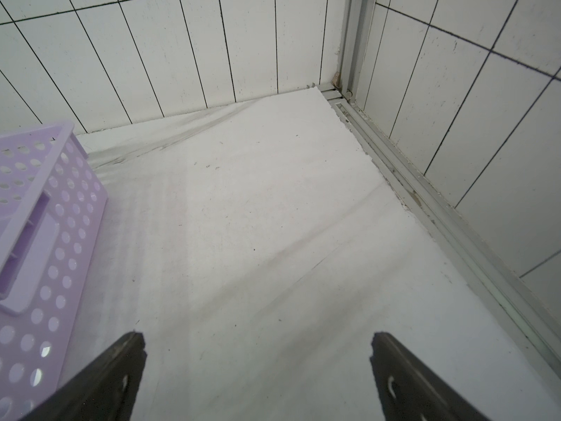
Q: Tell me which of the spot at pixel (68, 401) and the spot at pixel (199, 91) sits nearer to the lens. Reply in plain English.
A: Of the spot at pixel (68, 401) and the spot at pixel (199, 91), the camera is closer to the spot at pixel (68, 401).
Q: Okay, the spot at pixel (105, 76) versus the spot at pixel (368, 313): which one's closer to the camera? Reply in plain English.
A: The nearer to the camera, of the spot at pixel (105, 76) and the spot at pixel (368, 313), is the spot at pixel (368, 313).
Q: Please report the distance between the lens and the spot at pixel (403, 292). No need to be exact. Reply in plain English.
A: Relative to the camera, the spot at pixel (403, 292) sits at a depth of 187 millimeters.
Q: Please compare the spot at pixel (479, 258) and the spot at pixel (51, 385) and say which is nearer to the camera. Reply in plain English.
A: For the spot at pixel (479, 258) versus the spot at pixel (51, 385), closer to the camera is the spot at pixel (51, 385).
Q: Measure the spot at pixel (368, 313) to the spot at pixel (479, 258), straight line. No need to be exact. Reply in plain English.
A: The 3D distance between the spot at pixel (368, 313) and the spot at pixel (479, 258) comes to 137 millimeters.
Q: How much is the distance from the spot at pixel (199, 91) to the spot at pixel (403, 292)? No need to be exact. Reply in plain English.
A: The spot at pixel (403, 292) lies at a distance from the spot at pixel (199, 91) of about 380 millimeters.
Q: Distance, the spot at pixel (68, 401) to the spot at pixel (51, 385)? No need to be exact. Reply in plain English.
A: Going straight from the spot at pixel (68, 401) to the spot at pixel (51, 385) covers 138 millimeters.
